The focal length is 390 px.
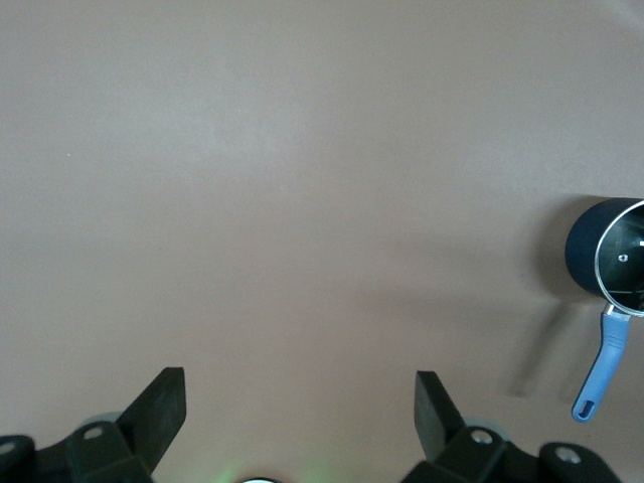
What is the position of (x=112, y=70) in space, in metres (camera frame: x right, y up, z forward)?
(-0.331, 0.272, 0.600)

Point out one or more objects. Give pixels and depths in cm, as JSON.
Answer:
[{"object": "pot", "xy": [585, 256], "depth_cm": 56.0}]

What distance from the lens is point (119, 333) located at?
0.669 meters

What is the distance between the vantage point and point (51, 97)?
60.9 cm

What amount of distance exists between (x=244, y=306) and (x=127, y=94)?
1.259ft

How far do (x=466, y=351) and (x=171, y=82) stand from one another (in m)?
0.644

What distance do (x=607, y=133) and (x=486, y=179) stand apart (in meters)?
0.192

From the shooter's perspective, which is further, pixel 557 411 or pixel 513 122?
pixel 557 411

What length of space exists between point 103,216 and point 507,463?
27.01 inches

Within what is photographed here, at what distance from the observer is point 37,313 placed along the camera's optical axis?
667mm

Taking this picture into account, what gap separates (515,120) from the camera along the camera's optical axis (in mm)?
593

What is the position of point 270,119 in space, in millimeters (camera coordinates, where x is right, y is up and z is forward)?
(-85, 197, 604)

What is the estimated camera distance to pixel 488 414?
2.194 feet

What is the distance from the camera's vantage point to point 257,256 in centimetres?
63.9

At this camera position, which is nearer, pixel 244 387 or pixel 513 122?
pixel 513 122

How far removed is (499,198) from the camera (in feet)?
2.007

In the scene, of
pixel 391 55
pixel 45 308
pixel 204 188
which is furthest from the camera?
pixel 45 308

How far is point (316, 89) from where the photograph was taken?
0.595 m
